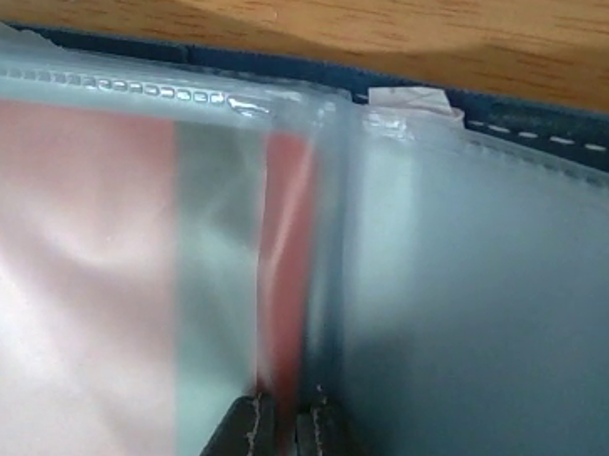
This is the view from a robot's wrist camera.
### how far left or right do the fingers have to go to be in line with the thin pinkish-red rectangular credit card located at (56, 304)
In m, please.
Estimate: 0.035 m to the left.

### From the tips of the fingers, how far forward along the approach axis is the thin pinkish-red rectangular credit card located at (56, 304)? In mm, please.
I'd say 10 mm.

